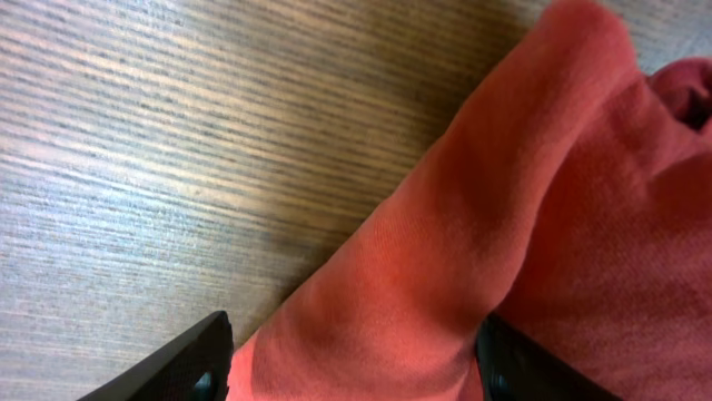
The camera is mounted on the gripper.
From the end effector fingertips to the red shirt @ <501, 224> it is 4.6 centimetres.
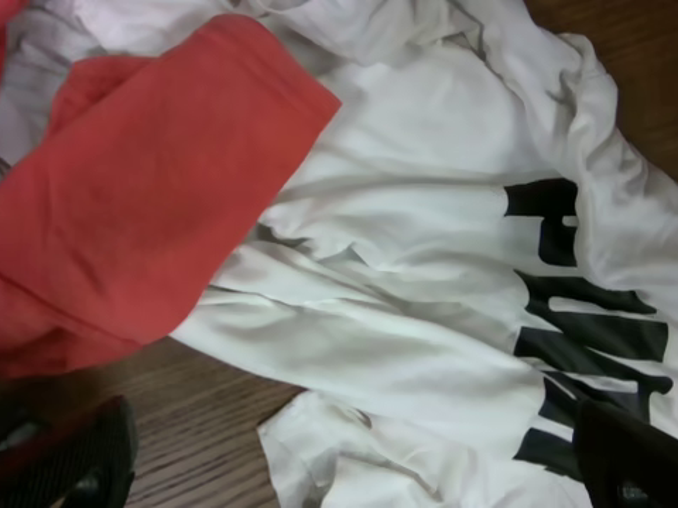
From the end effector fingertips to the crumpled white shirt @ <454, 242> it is 14.1 centimetres.
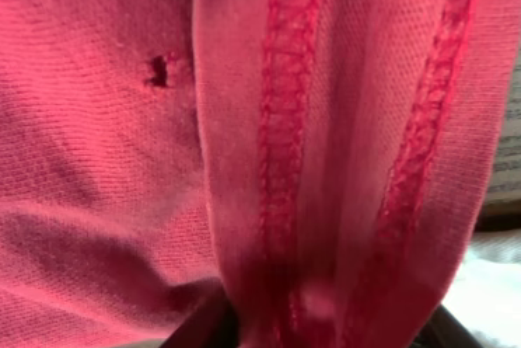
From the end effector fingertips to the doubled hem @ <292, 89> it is 5.0 centimetres.
